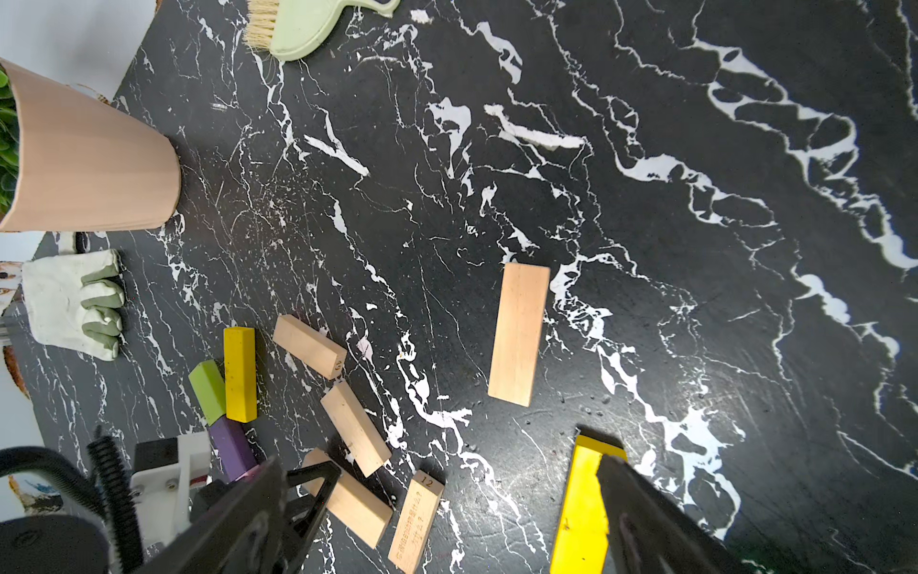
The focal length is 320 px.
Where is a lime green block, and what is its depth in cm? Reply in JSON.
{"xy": [205, 377], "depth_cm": 35.2}
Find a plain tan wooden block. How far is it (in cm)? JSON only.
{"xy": [524, 290], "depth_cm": 21.6}
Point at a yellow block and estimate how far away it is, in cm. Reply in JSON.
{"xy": [237, 336], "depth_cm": 32.9}
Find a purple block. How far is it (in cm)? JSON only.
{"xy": [227, 433], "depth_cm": 34.2}
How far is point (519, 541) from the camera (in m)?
0.243
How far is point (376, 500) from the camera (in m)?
0.277
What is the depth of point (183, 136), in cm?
36.7
